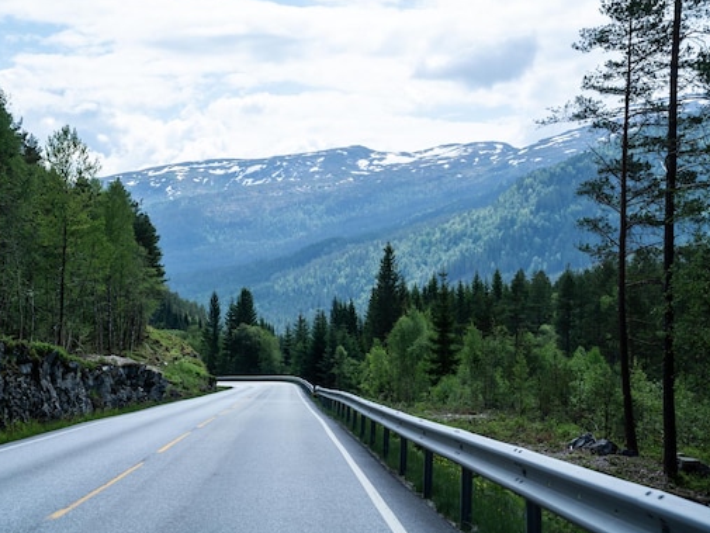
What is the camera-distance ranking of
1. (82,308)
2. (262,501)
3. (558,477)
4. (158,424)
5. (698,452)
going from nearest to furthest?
(558,477) → (262,501) → (158,424) → (698,452) → (82,308)

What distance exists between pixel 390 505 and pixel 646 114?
1574cm

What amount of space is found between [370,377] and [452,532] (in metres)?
70.2

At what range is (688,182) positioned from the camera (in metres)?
18.7

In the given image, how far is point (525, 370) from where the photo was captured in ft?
144

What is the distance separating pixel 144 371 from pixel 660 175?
26549 mm

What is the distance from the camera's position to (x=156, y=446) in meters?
14.0

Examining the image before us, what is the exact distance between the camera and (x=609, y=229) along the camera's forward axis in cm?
2177

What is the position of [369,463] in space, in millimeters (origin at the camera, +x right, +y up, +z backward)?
(241, -3409, -12241)

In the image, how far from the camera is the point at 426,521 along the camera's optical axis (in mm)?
7408

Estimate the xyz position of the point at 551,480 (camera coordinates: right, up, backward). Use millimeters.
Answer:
(1467, -1595, -5310)

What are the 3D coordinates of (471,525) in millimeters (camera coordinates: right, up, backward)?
(1171, -2600, -7133)

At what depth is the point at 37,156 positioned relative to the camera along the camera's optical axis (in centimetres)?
5398

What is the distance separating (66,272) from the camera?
40.0 m

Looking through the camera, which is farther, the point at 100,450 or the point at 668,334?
the point at 668,334

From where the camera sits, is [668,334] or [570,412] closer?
[668,334]

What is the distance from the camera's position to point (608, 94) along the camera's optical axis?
2161 centimetres

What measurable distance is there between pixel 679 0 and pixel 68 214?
91.2ft

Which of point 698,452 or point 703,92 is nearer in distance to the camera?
point 703,92

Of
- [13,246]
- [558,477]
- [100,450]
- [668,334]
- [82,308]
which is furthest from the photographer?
[82,308]

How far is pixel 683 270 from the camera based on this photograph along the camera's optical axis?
16.0 meters

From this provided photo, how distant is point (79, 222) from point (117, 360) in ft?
23.9

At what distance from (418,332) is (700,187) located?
5602 cm
